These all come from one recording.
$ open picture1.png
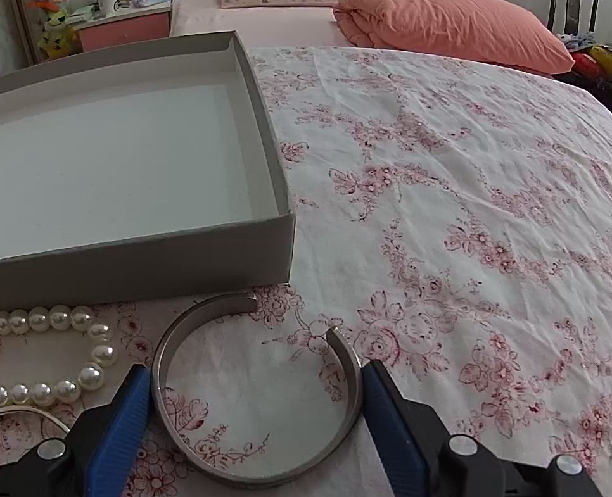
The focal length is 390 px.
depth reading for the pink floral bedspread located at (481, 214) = 18.6 cm
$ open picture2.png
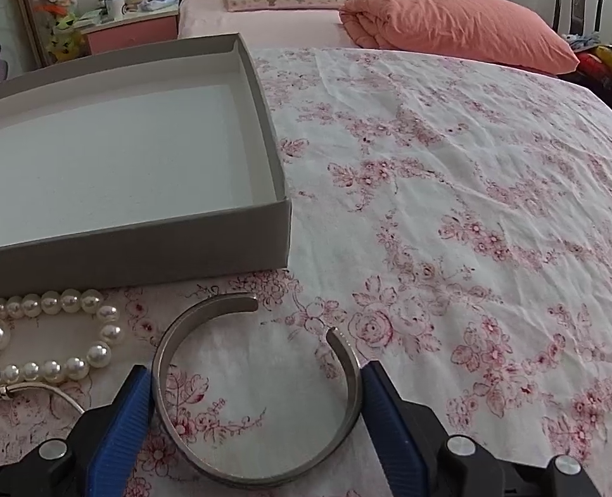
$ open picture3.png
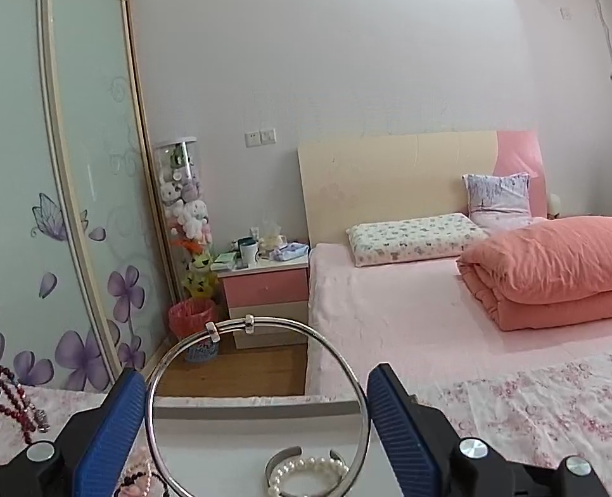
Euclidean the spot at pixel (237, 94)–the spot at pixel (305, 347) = 146.6 cm
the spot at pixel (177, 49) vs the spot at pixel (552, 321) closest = The spot at pixel (552, 321)
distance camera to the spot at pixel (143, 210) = 206.8 cm
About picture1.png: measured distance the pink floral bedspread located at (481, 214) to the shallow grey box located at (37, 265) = 19.6 cm
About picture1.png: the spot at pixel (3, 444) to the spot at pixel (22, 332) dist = 4.6 cm
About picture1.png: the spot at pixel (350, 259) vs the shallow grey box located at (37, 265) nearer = The shallow grey box located at (37, 265)
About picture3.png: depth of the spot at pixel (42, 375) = 110.6 cm
